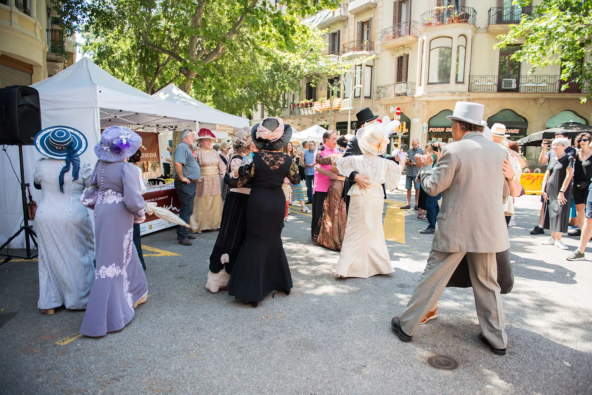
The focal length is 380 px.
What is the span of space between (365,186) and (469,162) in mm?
1839

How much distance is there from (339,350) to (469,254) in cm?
131

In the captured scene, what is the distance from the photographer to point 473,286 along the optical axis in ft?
10.3

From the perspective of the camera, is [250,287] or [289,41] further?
[289,41]

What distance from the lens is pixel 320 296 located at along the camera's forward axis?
4289 millimetres

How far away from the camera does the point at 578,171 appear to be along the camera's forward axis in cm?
671

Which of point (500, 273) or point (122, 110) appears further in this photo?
point (122, 110)

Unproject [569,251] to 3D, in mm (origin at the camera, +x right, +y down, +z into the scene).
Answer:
(4489, 893, 6281)

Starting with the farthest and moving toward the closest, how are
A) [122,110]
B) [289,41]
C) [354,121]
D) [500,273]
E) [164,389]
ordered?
[354,121] > [289,41] > [122,110] > [500,273] > [164,389]

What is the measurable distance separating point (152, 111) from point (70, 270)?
3.79 m

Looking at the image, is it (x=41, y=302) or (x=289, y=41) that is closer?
(x=41, y=302)

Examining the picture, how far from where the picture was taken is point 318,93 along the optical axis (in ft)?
116

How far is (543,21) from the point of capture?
15.5m

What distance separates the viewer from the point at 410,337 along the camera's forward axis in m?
3.24

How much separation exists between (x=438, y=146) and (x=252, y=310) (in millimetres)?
5467

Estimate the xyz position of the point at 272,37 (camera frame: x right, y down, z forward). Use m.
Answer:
(-0.88, -5.95, 14.18)

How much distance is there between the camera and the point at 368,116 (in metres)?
5.75

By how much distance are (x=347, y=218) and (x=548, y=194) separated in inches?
168

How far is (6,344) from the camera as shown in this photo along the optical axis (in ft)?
10.6

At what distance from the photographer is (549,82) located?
22578mm

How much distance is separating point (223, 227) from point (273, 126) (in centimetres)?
124

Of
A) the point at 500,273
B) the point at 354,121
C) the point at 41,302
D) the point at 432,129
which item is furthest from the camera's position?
the point at 354,121

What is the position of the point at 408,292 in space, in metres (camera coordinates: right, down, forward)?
(1.30, 1.10, 4.40)
